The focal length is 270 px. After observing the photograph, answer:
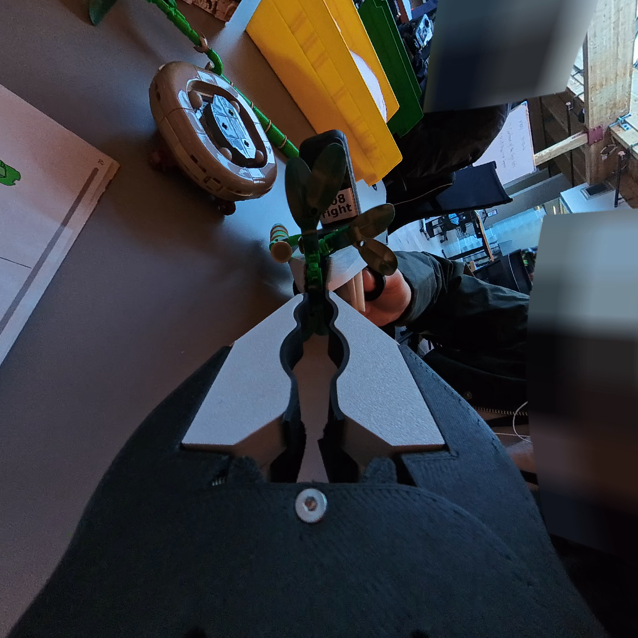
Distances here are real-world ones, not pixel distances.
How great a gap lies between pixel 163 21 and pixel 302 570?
41.1 cm

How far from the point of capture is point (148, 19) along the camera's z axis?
0.787 ft

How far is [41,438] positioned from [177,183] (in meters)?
0.195

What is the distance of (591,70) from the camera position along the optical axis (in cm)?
423.7

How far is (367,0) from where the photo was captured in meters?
0.594

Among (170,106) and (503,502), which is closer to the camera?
(503,502)

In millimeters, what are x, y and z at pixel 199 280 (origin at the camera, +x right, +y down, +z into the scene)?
(-96, -31, 215)

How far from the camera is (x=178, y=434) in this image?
67 millimetres

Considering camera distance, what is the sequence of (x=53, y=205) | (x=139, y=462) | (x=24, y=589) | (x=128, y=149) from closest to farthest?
(x=139, y=462) → (x=24, y=589) → (x=53, y=205) → (x=128, y=149)

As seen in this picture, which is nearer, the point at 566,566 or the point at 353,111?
the point at 566,566

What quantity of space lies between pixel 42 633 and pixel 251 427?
0.137ft

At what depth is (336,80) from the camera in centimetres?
38.6

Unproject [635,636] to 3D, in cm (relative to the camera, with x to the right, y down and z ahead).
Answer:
(26.8, 26.9, 22.7)

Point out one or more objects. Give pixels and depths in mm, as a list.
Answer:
- grey table (138,276): 180 mm
- stalk (280,247): 193 mm
- lego plant sprig (312,241): 135 mm
- round tan lego pot (210,134): 203 mm
- open instruction booklet (38,214): 147 mm
- green bin (390,58): 658 mm

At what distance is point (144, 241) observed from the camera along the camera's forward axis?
0.190 metres

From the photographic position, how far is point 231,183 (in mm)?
201

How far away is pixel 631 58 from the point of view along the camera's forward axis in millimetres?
4067

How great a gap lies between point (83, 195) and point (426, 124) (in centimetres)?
110.4
